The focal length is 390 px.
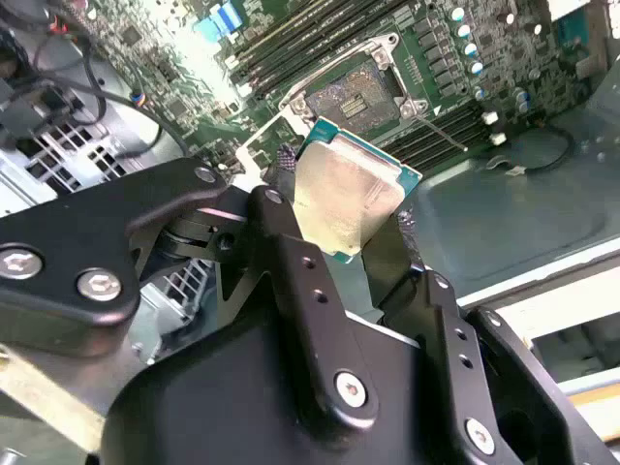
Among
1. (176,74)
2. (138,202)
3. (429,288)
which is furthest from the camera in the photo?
(176,74)

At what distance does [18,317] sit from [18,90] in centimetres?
24.3

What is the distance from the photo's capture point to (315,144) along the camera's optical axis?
136 mm

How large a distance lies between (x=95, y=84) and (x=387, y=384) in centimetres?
30.9

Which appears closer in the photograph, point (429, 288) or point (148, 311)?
point (429, 288)

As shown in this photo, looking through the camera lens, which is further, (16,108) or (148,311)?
(148,311)

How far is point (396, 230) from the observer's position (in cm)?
14.4

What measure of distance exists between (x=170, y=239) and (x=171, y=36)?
240 millimetres

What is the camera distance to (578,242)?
0.215m

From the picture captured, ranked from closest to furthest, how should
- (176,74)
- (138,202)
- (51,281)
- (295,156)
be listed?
(51,281) < (138,202) < (295,156) < (176,74)

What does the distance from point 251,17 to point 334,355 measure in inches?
10.70

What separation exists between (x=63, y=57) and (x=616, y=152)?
0.384 m

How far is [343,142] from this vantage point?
0.141 metres

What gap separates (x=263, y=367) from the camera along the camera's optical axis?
66mm

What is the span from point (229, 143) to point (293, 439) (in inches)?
11.68

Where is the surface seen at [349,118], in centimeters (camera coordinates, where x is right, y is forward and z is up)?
(3.3, 30.6, 8.9)

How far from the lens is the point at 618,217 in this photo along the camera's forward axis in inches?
8.40

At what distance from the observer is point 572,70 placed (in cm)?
28.1

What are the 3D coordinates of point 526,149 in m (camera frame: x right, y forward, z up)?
(0.173, 0.303, 0.064)

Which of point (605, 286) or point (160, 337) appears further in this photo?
point (160, 337)

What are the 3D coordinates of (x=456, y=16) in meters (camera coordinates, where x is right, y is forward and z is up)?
(0.103, 0.266, 0.149)

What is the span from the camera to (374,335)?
0.287 ft

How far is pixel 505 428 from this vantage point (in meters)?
0.094
